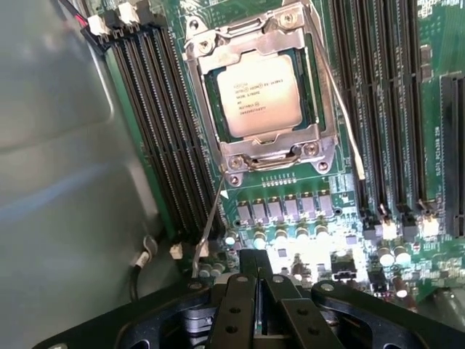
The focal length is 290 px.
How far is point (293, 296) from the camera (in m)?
0.096
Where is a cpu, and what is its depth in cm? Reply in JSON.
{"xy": [260, 93], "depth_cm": 15.7}
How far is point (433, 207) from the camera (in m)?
0.164
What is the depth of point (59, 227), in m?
0.137
